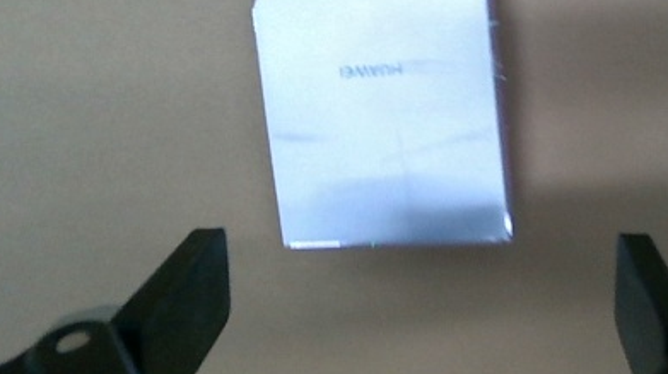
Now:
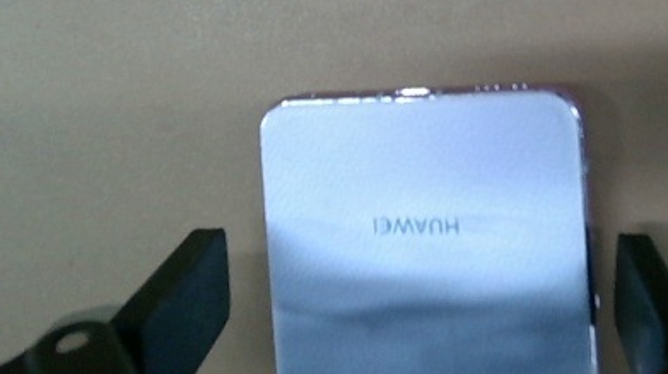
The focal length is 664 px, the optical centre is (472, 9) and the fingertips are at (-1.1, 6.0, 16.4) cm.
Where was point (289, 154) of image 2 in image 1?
[275, 24]
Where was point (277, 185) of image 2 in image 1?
[268, 47]
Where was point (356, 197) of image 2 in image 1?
[326, 53]
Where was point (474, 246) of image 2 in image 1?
[413, 83]
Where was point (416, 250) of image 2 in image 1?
[371, 88]
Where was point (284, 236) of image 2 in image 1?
[275, 84]
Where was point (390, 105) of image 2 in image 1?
out of view
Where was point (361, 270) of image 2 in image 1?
[332, 106]
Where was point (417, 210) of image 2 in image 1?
[370, 59]
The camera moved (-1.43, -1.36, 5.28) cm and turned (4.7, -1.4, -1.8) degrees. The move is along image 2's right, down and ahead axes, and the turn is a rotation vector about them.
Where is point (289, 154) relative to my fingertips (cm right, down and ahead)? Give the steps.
Same point in image 1: (275, 24)
Lens distortion: small
Without the rotation = (275, 24) rotated by (-4.7, 1.4, 1.8) degrees = (290, 72)
Disparity in y = 72 - 154 = -82 px
Pixels from centre = 72 - 9 = 63 px
Depth = (focal length * move down - pixels from centre * move ahead) / disparity = (664 * (-1.36) - 63 * 5.28) / (-82) = (-903.04 - 332.64) / (-82) = -1235.68 / (-82) = 15.1 cm
Right of the camera = (x - centre x) * depth / focal length = (289 - 472) * 15.1 / 664 = -4.2 cm
Down from the camera = (y - centre y) * depth / focal length = (154 - 9) * 15.1 / 664 = 3.3 cm
From the fingertips = (right, down, depth) - fingertips = (-4.2, 3.3, 15.1) - (-1.1, 6.0, 16.4) = (-3.1, -2.7, -1.3) cm
Between the fingers? no
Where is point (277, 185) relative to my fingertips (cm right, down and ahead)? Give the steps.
Same point in image 1: (268, 47)
Lens distortion: small
Without the rotation = (268, 47) rotated by (-4.7, 1.4, 1.8) degrees = (282, 95)
Disparity in y = 95 - 185 = -90 px
Pixels from centre = 95 - 9 = 86 px
Depth = (focal length * move down - pixels from centre * move ahead) / disparity = (664 * (-1.36) - 86 * 5.28) / (-90) = (-903.04 - 454.08) / (-90) = -1357.12 / (-90) = 15.1 cm
Right of the camera = (x - centre x) * depth / focal length = (277 - 472) * 15.1 / 664 = -4.4 cm
Down from the camera = (y - centre y) * depth / focal length = (185 - 9) * 15.1 / 664 = 4.0 cm
From the fingertips = (right, down, depth) - fingertips = (-4.4, 4.0, 15.1) - (-1.1, 6.0, 16.4) = (-3.3, -2.0, -1.3) cm
Between the fingers? no
